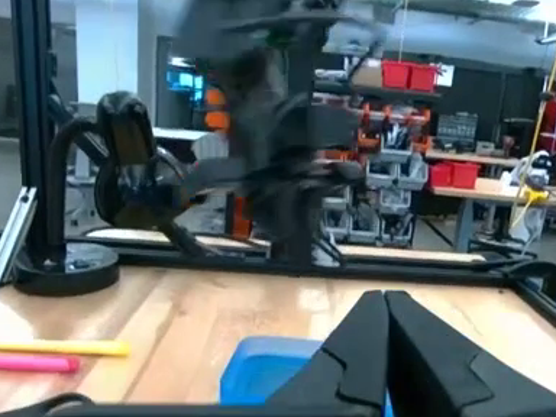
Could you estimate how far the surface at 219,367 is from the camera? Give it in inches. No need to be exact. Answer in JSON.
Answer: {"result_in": 18}
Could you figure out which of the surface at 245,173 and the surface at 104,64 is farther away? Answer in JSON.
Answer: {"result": "surface at 104,64"}
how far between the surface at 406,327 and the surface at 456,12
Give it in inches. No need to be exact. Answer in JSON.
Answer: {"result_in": 201}
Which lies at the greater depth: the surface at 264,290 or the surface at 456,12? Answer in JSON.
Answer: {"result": "surface at 456,12"}
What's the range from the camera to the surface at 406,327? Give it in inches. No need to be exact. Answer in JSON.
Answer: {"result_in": 3}
